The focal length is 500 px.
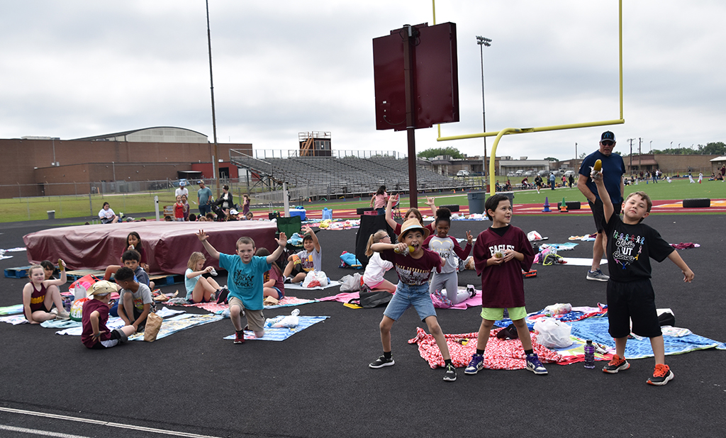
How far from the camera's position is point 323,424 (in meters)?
3.79

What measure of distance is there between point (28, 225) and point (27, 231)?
4.47 metres

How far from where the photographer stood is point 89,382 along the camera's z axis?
193 inches

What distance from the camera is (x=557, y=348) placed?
5.22 m

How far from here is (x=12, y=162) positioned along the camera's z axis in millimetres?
59594

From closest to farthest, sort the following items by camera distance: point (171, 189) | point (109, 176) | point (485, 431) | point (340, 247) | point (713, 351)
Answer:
1. point (485, 431)
2. point (713, 351)
3. point (340, 247)
4. point (171, 189)
5. point (109, 176)

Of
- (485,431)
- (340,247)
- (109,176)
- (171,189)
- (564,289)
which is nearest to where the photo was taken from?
(485,431)

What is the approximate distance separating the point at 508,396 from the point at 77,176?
65327 mm

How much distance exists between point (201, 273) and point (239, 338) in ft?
8.28

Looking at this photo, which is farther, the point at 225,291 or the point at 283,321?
the point at 225,291

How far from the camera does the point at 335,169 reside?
59.8 metres

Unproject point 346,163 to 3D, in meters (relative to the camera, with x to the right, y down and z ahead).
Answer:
(-2.12, -7.08, 63.97)

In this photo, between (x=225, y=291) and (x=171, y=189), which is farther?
(x=171, y=189)

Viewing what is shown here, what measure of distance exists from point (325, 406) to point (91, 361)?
3.08 meters

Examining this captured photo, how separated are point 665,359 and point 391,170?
6166 cm

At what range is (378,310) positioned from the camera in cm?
734

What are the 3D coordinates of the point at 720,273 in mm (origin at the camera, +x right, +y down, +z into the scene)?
(5837, 885, 8211)

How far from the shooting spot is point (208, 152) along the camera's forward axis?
2766 inches

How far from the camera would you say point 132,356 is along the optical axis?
5695 millimetres

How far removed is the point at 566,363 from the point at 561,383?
52 cm

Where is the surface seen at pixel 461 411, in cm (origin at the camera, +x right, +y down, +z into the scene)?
(76, 149, 388)

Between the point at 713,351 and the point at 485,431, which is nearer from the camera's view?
the point at 485,431

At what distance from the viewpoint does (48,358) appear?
570 cm
